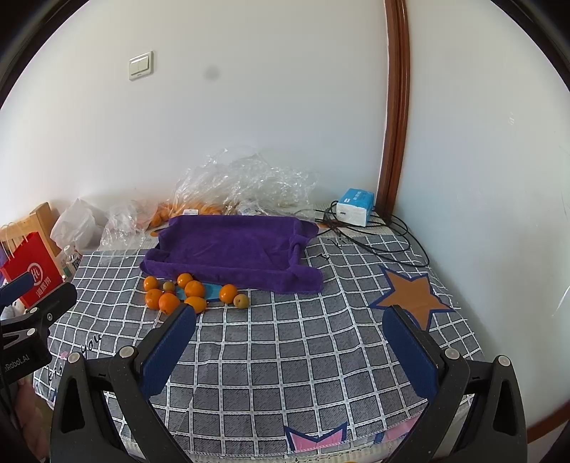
- Is the orange star's center x pixel coordinate greater than the yellowish fruit near (198, 304)'s?
= yes
- If the yellowish fruit near (198, 304) is nudged a bit to the left in the camera view, does the horizontal gap between it and the orange star shrink?
= no
